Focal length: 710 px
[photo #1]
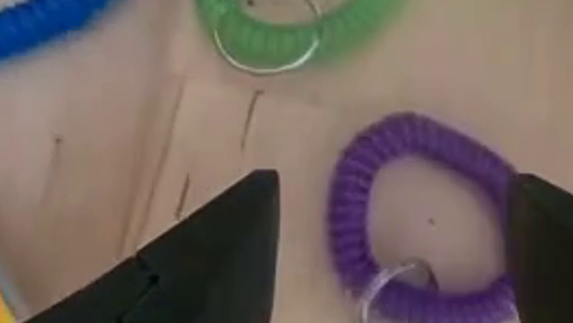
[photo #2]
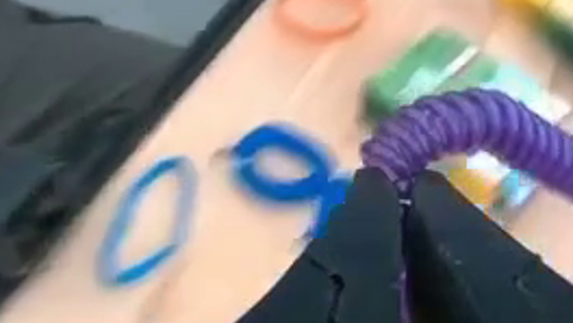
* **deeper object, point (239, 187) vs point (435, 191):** point (239, 187)
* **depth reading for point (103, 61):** 683 millimetres
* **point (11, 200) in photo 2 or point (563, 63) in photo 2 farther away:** point (563, 63) in photo 2
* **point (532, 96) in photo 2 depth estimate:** 404 millimetres
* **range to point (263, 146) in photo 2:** 408 millimetres
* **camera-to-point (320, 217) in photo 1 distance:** 164 millimetres
